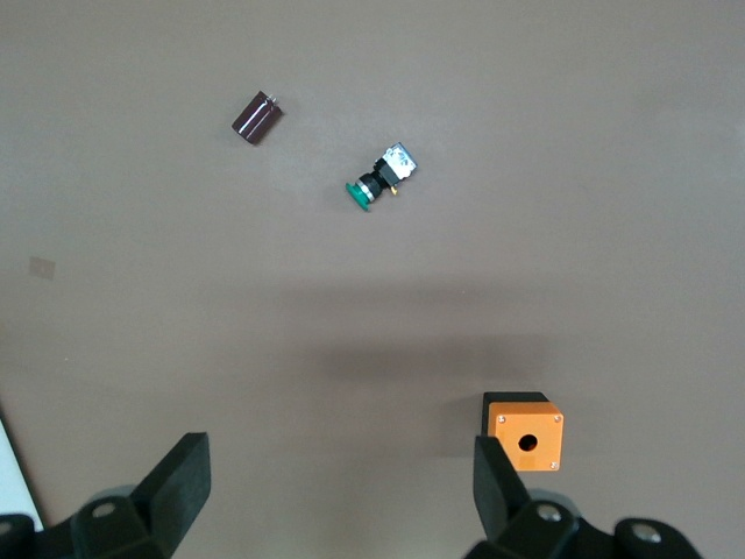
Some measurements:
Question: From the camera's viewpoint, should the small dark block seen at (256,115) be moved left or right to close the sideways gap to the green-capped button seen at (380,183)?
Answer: right

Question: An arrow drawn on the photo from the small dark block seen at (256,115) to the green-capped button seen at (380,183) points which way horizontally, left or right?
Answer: right

